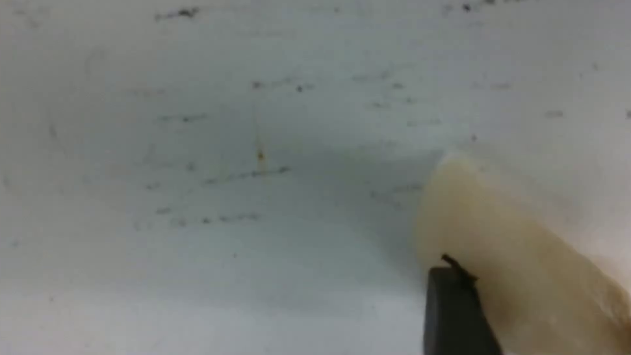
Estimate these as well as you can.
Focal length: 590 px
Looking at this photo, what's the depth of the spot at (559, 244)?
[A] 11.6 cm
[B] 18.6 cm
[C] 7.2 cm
[A]
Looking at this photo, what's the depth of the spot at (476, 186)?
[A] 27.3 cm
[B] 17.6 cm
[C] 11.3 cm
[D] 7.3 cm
[C]
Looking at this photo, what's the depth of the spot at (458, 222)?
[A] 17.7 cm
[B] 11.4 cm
[B]
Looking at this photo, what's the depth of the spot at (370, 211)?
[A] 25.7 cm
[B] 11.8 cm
[B]
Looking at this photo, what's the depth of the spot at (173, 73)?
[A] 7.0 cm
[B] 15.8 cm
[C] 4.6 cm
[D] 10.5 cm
[D]
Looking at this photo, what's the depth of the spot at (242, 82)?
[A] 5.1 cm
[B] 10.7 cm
[B]
